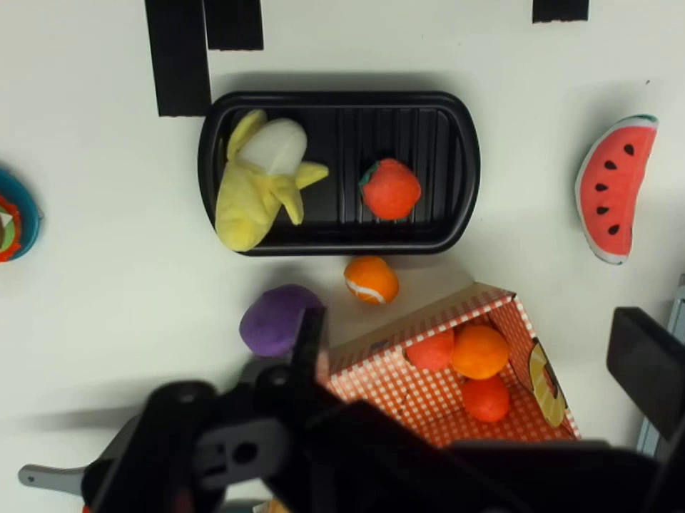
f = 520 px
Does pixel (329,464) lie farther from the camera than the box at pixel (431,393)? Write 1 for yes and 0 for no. 0
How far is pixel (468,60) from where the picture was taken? approximately 47.1 cm
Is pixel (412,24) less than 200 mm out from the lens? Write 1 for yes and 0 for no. 0
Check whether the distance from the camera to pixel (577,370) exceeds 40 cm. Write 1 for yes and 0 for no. 1
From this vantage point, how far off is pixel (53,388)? approximately 59.8 cm
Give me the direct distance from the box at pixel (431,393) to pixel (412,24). approximately 37.9 cm
